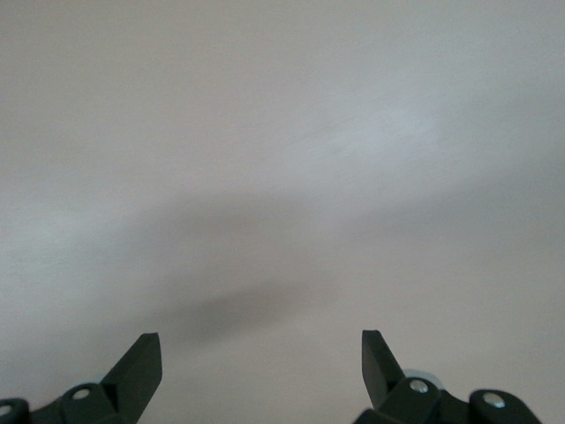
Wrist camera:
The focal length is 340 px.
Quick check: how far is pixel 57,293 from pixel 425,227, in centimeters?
Best guess: 35.6 centimetres.
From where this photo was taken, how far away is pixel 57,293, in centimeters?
Pixel 57,293 sits about 32.3 centimetres away.
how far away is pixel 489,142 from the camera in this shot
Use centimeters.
31.5 centimetres, roughly.
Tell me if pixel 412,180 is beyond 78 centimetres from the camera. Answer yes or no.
no
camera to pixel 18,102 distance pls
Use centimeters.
30.6 centimetres.
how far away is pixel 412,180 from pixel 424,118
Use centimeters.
~5.7 centimetres
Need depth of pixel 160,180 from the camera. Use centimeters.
Roughly 31.4 centimetres.
